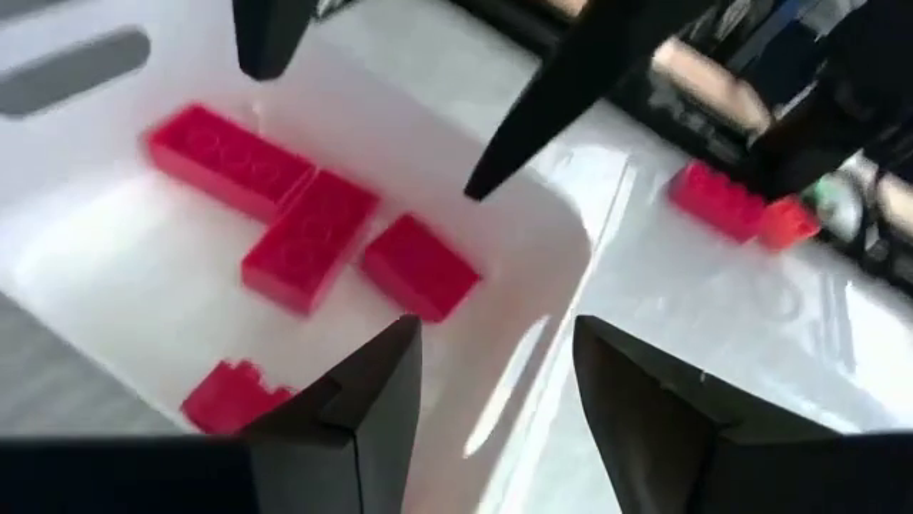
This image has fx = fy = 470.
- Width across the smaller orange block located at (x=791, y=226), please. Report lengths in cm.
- 4.0 centimetres
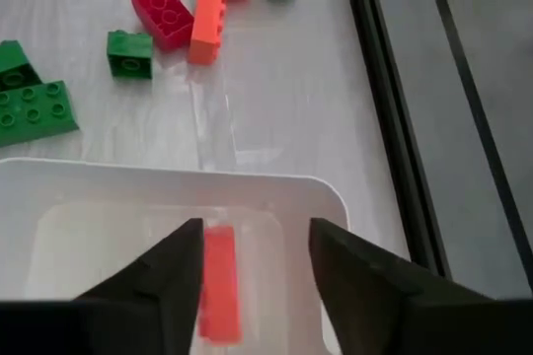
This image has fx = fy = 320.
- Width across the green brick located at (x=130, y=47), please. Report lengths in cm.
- 3.2 centimetres
